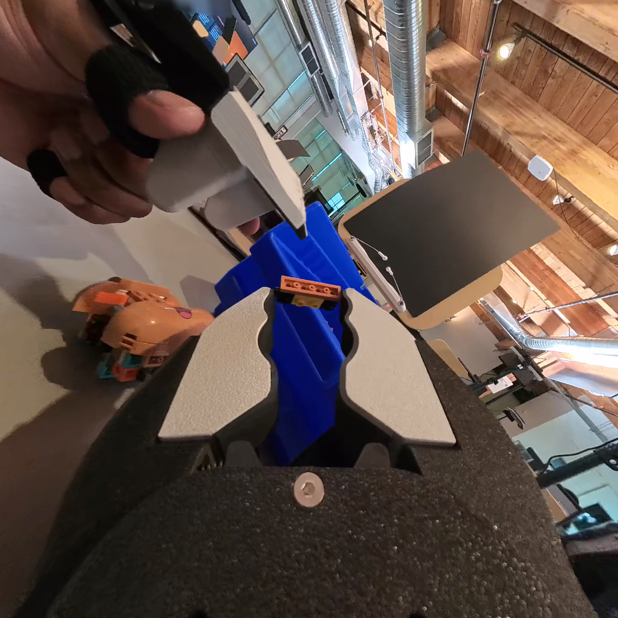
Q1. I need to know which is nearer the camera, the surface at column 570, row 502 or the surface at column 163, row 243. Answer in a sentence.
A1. In the depth comparison of the surface at column 570, row 502 and the surface at column 163, row 243, the closer one is the surface at column 163, row 243.

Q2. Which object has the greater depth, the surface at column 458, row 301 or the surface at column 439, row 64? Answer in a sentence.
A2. Of the surface at column 458, row 301 and the surface at column 439, row 64, the more remote from the camera is the surface at column 439, row 64.

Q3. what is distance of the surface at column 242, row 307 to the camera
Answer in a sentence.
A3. The distance from the camera to the surface at column 242, row 307 is 110 mm.

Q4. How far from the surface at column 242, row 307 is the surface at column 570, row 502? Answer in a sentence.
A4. The surface at column 570, row 502 and the surface at column 242, row 307 sit about 2844 mm from each other.

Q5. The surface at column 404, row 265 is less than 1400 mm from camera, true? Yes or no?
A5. yes

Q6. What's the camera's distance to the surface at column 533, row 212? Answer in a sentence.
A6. The range from the camera to the surface at column 533, row 212 is 616 mm.

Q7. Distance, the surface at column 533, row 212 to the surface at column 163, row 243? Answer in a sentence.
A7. As the crow flies, the surface at column 533, row 212 to the surface at column 163, row 243 is 780 mm.

